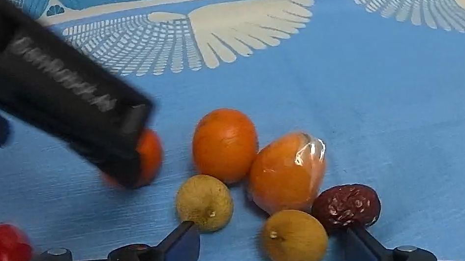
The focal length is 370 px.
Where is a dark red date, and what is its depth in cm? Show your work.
Pixel: (342, 206)
Edge pixels: (311, 212), (380, 202)
Span in the image = sqrt((380 - 311)^2 + (212 - 202)^2) = 70 px
Physical span ≈ 3.2 cm
Depth = focal length * physical span / span in the image = 370 * 3.2 / 70 = 16.9 cm
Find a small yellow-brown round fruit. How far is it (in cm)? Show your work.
Pixel: (293, 237)
Edge pixels: (264, 224), (322, 256)
Span in the image = sqrt((322 - 264)^2 + (256 - 224)^2) = 66 px
Physical span ≈ 2.7 cm
Depth = focal length * physical span / span in the image = 370 * 2.7 / 66 = 15.1 cm
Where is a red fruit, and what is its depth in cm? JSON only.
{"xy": [8, 250], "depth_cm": 12.9}
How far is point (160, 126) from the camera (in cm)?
22.1
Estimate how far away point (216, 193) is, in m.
0.156
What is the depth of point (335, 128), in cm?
21.2
